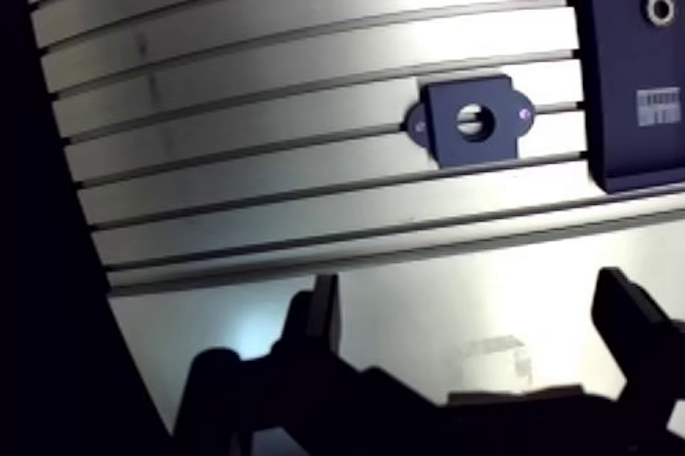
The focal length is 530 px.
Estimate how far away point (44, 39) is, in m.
0.441
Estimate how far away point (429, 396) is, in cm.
58.6
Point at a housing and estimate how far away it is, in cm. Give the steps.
Pixel: (444, 126)
Opposite edges: (403, 129), (536, 113)
Size in the image = sqrt((536 - 403)**2 + (129 - 113)**2) = 134 px
Real size ~ 12.4 cm
Depth = focal length * real size / size in the image = 530 * 12.4 / 134 = 49.0 cm
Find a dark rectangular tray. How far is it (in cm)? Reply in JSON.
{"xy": [642, 152], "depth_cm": 47.8}
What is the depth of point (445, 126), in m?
0.454
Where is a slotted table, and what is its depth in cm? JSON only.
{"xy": [277, 137], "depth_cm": 48.4}
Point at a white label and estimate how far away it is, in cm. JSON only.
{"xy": [658, 106], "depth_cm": 46.0}
